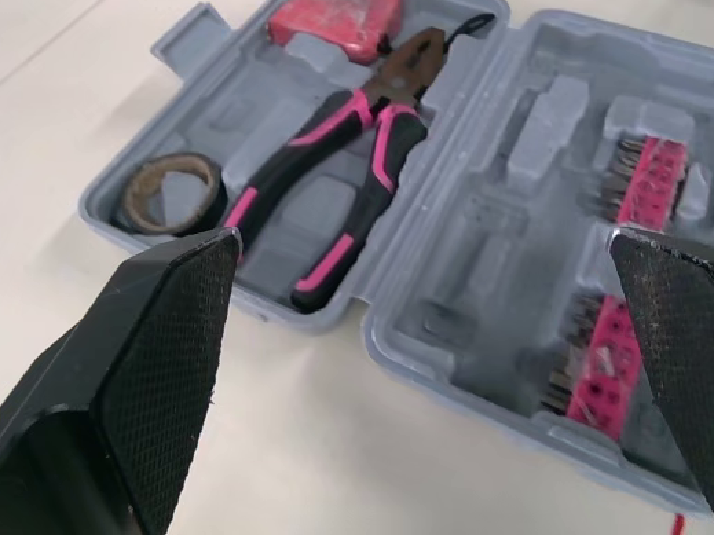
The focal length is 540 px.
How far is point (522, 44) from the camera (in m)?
0.260
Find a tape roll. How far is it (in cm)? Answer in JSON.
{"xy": [145, 184], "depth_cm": 23.3}
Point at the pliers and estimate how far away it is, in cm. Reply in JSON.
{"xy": [383, 105], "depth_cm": 25.0}
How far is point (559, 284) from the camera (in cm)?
20.2
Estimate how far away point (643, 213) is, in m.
0.207
